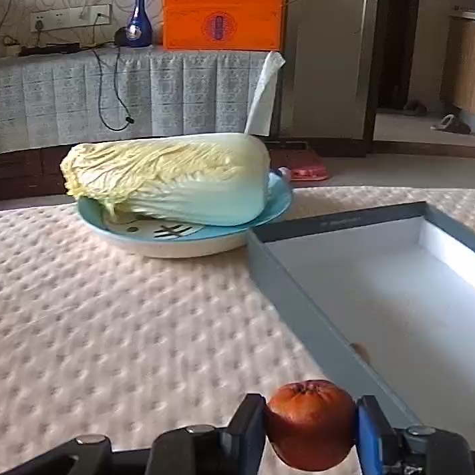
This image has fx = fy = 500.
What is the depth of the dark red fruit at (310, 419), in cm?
15.2
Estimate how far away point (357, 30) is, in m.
1.984
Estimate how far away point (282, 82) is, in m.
2.031
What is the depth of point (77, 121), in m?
1.548
